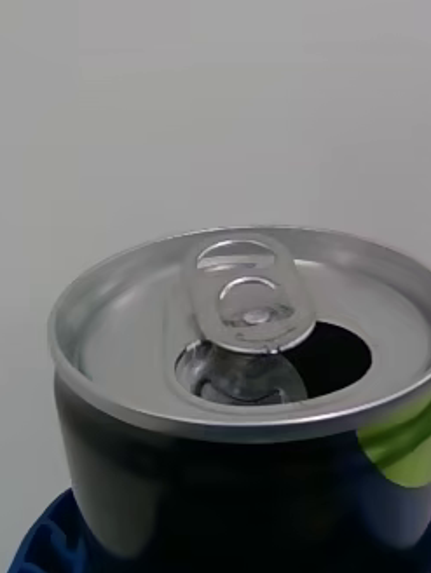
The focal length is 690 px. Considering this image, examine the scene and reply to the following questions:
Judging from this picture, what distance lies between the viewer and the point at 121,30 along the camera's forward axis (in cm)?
26.1

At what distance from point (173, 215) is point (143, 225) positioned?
0.044ft

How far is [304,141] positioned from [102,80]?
0.096 meters

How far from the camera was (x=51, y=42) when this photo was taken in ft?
0.825

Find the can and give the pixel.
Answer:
(262, 465)

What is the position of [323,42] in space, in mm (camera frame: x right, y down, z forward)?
(48, -109, 299)

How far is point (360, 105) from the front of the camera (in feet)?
1.036

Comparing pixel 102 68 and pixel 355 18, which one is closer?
pixel 102 68

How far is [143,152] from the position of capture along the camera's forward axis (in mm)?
277

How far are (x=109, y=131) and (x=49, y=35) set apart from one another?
0.133ft

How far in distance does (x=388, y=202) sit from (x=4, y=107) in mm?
186

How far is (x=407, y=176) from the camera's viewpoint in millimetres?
339

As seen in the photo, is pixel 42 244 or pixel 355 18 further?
pixel 355 18

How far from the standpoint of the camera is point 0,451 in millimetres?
283

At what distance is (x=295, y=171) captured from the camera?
310mm

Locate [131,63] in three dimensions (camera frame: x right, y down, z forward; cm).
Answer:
(-3.2, -8.7, 26.5)

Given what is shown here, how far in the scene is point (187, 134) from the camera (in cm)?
28.3
